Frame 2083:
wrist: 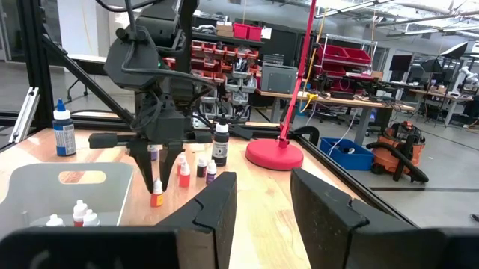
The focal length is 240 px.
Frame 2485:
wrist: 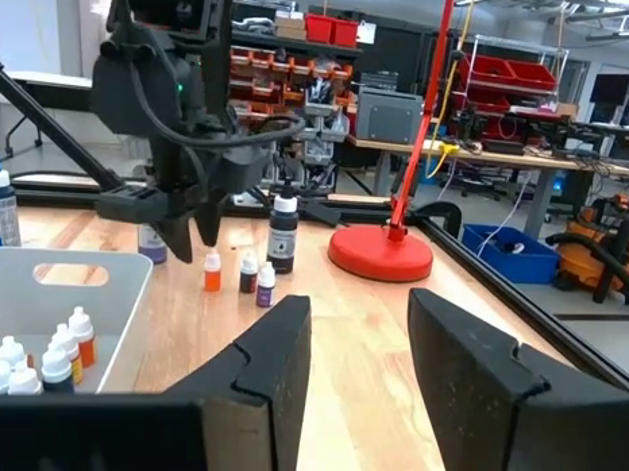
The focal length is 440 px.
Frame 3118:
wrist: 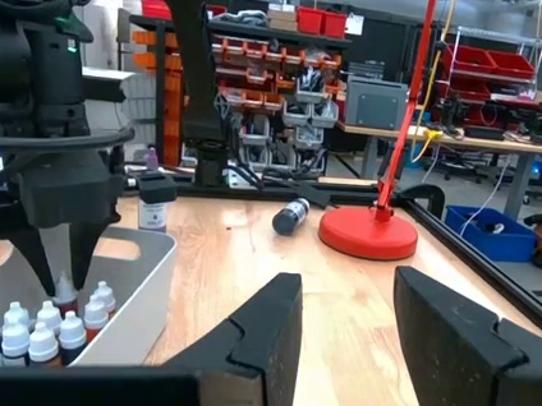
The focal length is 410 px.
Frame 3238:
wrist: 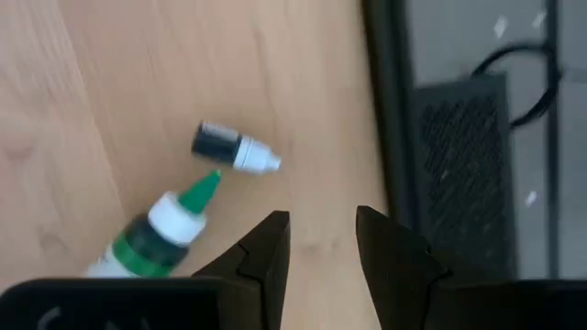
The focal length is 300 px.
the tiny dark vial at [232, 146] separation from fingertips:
64 mm
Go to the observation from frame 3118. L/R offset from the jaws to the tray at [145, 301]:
130 mm to the left
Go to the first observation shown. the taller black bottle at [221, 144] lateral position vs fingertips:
54 mm to the left
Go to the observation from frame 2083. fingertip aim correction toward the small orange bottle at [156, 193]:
144 mm to the left, 162 mm down
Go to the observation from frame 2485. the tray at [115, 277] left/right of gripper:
left
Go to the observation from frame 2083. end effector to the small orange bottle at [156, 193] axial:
228 mm
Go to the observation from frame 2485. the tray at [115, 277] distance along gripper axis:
238 mm
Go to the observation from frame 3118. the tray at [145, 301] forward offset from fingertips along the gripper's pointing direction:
161 mm
